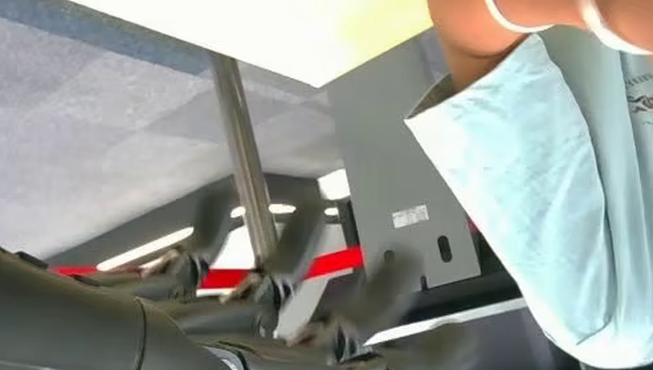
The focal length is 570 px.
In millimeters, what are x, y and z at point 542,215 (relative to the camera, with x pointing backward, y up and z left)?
(-422, -23, -160)

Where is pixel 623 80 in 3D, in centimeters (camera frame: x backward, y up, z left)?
(-44.4, 8.1, -23.0)

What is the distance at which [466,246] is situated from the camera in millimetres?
935

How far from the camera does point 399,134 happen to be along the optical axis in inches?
40.99

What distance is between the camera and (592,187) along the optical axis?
42.6 centimetres

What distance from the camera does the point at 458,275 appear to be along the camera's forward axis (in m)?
0.922

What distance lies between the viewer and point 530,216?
0.423 meters

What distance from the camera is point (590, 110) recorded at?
1.408ft

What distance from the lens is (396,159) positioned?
1025mm

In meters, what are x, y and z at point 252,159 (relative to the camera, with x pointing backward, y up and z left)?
(-1.454, 0.063, 0.189)

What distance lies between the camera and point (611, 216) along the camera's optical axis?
428mm

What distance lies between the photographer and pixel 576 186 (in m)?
0.422
